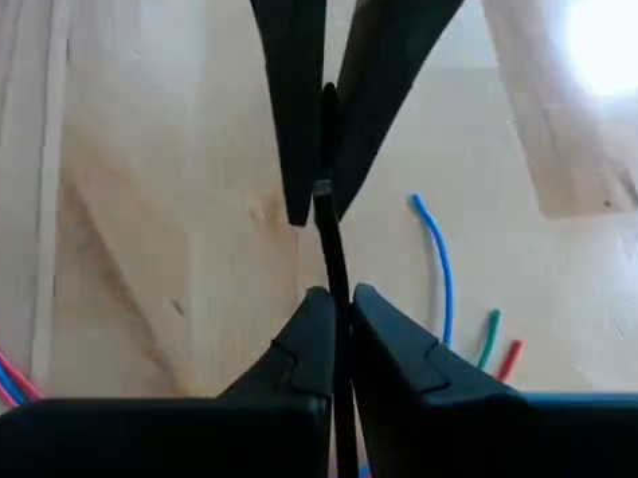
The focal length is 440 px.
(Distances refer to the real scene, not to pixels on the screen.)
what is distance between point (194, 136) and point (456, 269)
About 10.9cm
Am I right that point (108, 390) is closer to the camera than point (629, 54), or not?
Yes
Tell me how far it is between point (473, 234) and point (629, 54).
About 12.2cm
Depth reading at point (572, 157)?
About 18.1cm
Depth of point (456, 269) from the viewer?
About 16.2cm
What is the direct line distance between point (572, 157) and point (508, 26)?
About 6.7cm
